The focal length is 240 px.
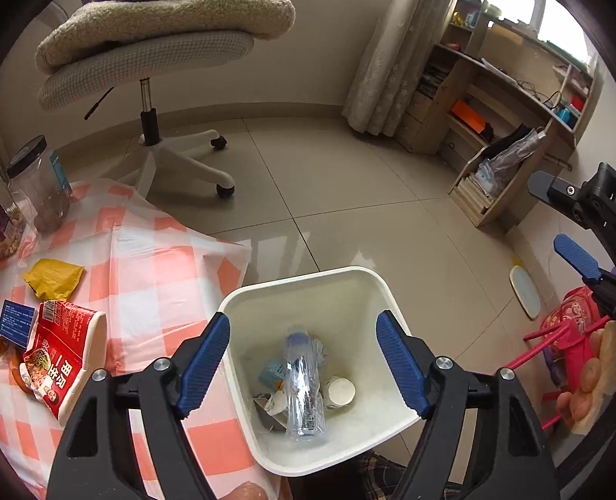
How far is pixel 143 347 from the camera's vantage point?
20.2 cm

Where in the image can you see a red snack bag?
(63, 362)

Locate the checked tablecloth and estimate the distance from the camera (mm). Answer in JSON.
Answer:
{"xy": [152, 276], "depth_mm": 253}

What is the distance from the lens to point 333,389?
0.380 meters

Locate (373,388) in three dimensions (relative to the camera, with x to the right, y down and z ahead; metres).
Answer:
(0.113, 0.236, 0.349)

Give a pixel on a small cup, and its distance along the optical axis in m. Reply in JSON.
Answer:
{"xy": [341, 390], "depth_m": 0.381}

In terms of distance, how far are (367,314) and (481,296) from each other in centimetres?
67.2

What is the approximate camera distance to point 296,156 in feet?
3.105

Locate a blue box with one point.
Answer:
(16, 322)

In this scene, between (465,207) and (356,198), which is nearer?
(356,198)

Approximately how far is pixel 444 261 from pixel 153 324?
0.870 m

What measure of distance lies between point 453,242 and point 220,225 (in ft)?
2.862

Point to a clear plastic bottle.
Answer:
(304, 389)

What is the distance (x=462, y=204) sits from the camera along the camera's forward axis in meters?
1.021

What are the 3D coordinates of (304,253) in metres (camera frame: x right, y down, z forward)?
(-0.011, 0.010, 0.660)

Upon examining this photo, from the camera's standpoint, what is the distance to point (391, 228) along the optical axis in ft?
2.641

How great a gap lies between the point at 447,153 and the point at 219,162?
1453 millimetres

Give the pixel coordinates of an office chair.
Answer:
[149, 63]

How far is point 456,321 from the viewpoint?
2.065 feet

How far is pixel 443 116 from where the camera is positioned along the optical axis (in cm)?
109.4

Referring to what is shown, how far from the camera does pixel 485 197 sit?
0.895 metres

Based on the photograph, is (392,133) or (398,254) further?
(392,133)

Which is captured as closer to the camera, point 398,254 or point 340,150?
point 398,254
